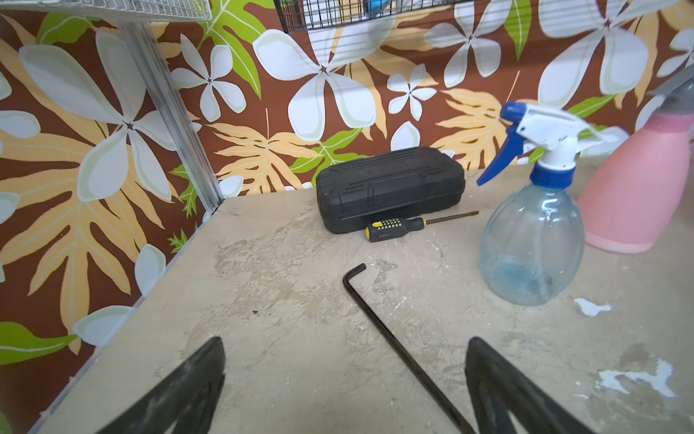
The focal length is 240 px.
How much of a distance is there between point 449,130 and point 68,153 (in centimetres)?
63.8

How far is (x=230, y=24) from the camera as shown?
433mm

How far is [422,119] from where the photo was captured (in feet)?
1.687

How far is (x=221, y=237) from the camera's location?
451mm

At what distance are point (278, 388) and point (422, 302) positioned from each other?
175 millimetres

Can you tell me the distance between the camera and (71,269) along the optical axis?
319 mm

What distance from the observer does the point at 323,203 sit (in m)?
0.383

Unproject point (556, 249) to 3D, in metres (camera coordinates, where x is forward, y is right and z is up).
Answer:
(0.230, 0.200, -0.031)

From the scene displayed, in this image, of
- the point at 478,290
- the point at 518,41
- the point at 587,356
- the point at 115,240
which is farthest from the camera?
the point at 518,41

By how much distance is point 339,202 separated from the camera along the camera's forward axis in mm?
372

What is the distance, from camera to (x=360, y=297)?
295 mm

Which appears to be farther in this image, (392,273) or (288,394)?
(392,273)

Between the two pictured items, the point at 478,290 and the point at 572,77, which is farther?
the point at 572,77

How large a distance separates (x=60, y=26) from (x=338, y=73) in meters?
0.400

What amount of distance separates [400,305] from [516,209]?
6.14 inches

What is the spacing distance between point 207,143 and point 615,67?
0.832 m

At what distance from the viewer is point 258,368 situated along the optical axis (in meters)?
0.252

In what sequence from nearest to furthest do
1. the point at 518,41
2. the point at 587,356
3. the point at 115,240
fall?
the point at 587,356
the point at 115,240
the point at 518,41

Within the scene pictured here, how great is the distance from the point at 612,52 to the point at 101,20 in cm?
87.6

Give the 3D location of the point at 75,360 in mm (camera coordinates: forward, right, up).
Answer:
(315, -352, -177)

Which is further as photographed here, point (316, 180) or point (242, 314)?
point (316, 180)

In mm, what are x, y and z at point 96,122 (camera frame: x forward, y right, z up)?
(364, -374, 130)

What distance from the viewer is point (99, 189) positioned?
1.183ft
